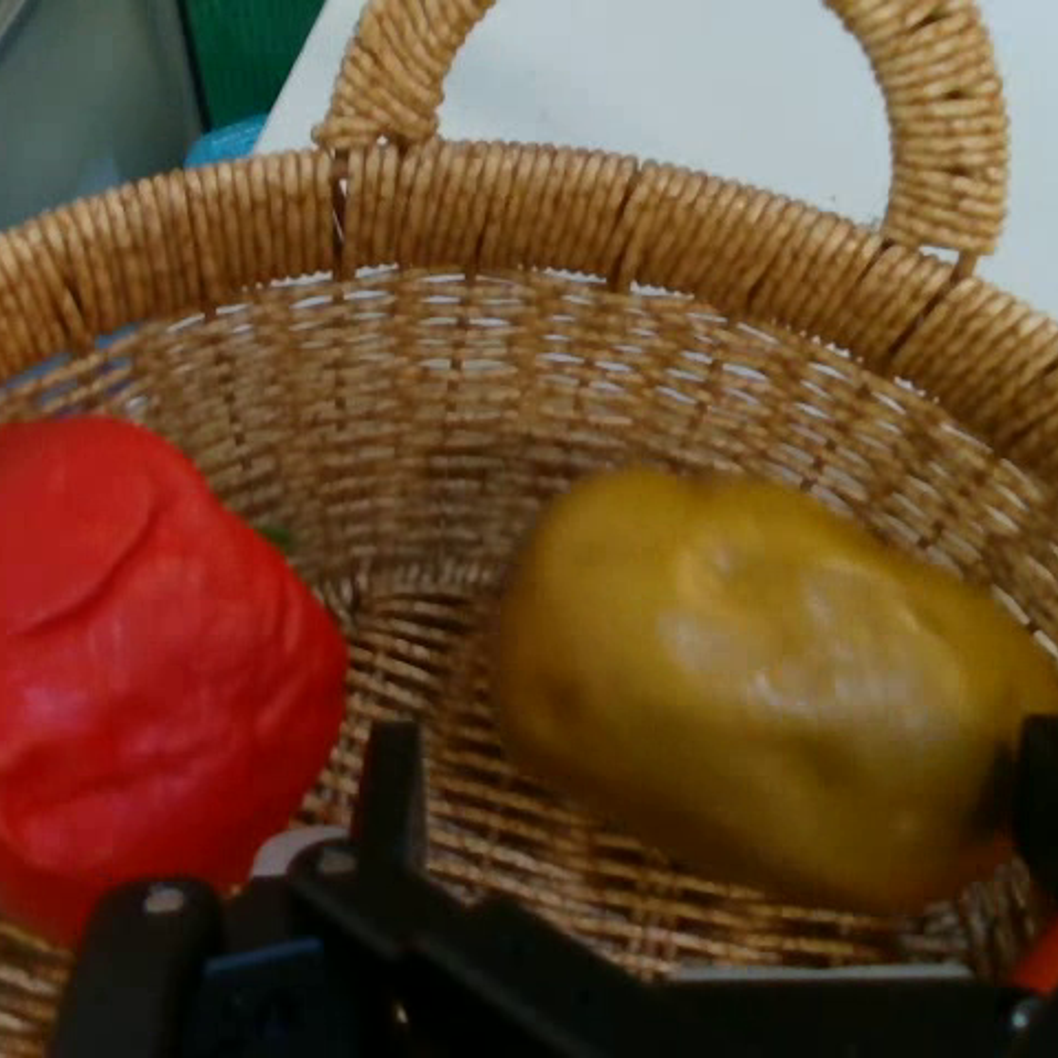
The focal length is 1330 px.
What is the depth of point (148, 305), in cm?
22.2
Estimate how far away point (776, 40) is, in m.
0.373
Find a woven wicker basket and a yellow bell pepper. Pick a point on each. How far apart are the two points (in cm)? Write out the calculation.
Woven wicker basket: pixel (644, 208), depth ≈ 21.9 cm
Yellow bell pepper: pixel (772, 682), depth ≈ 19.0 cm
Difference across the image ≈ 7.6 cm
Depth difference = 21.9 − 19.0 = 2.9 cm
Distance = √(difference across the image² + depth difference²) = √(7.6² + 2.9²) = 8.1 cm
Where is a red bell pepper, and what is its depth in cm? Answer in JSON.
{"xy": [69, 642], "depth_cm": 17.6}
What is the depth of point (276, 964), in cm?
12.2
